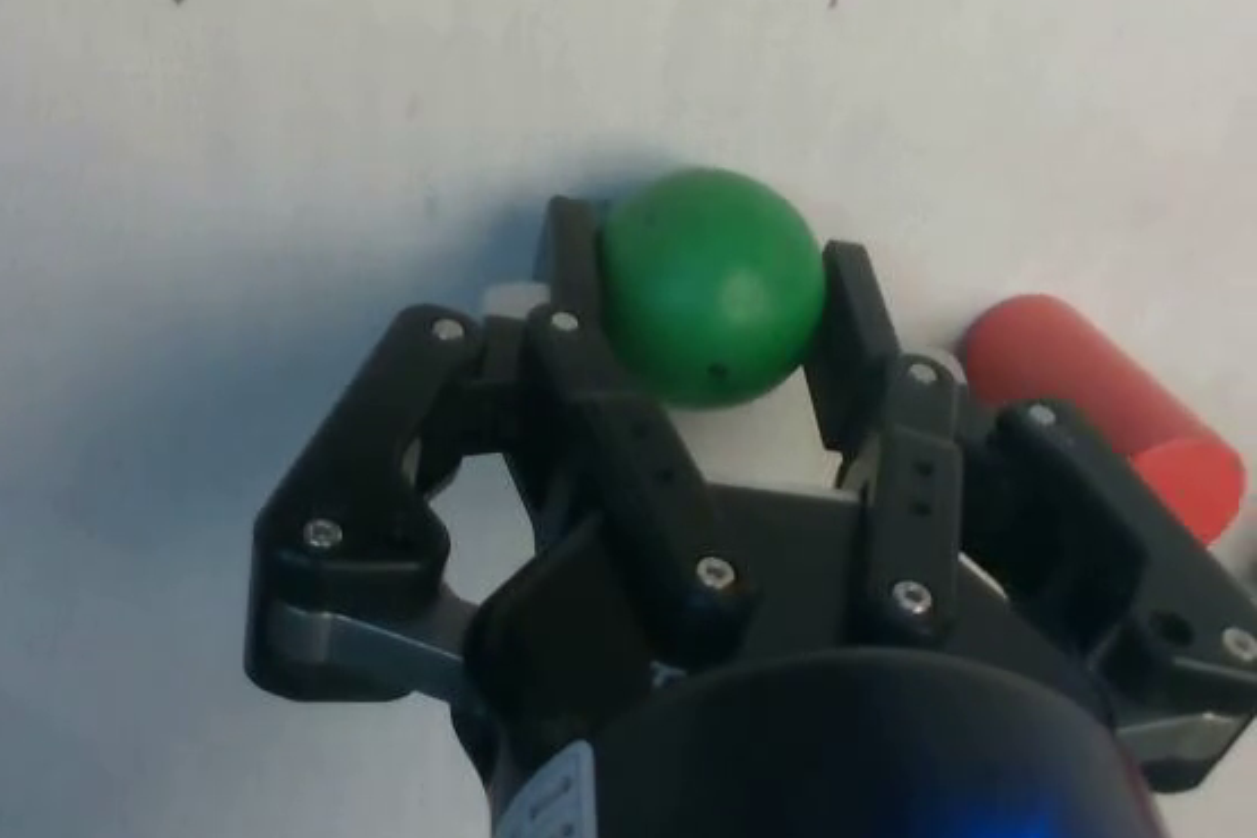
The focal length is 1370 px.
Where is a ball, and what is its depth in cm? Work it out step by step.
Location: (712, 281)
Edges: (705, 167), (722, 407)
Apparent span = √((722 − 705)² + (407 − 167)²) = 241 px
Actual span ≈ 4.1 cm
Distance from the camera = focal length × actual span ÷ apparent span = 1370 × 4.1 ÷ 241 = 23.3 cm
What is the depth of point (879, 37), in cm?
25.4
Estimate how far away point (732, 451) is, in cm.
29.7
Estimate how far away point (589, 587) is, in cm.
14.6
